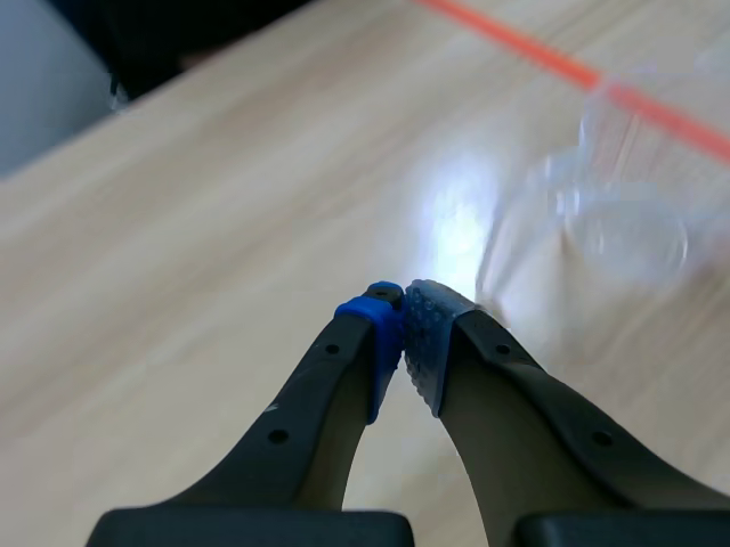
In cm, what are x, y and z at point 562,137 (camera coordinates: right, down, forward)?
(13.1, -9.9, 30.2)

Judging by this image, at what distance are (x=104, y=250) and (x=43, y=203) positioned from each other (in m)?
0.083

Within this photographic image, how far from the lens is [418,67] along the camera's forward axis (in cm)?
35.8

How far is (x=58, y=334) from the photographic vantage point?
282mm

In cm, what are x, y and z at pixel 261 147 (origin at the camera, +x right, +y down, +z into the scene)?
(-8.1, -10.3, 33.9)

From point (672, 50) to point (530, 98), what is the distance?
0.369ft

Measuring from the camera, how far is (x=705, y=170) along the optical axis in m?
0.273

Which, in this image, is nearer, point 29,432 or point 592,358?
point 592,358

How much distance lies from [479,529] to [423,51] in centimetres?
34.5

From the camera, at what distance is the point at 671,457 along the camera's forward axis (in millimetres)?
201

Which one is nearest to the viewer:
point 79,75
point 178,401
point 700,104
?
point 178,401

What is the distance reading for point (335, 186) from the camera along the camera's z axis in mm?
310

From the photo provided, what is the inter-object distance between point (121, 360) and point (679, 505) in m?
0.285

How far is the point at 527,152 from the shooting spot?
11.83 inches

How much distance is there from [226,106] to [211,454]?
274mm

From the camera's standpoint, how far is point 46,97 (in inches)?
23.67

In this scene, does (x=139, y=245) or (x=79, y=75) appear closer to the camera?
(x=139, y=245)

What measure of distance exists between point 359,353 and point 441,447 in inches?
5.96

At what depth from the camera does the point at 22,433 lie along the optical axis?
25.3 cm

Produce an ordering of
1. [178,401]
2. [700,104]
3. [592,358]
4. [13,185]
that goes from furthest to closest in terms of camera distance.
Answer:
[13,185] > [700,104] > [178,401] > [592,358]

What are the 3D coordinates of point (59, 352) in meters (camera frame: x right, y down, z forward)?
(-0.192, 0.043, 0.276)

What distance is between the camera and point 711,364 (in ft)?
0.717

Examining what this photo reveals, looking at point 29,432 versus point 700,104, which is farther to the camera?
point 700,104
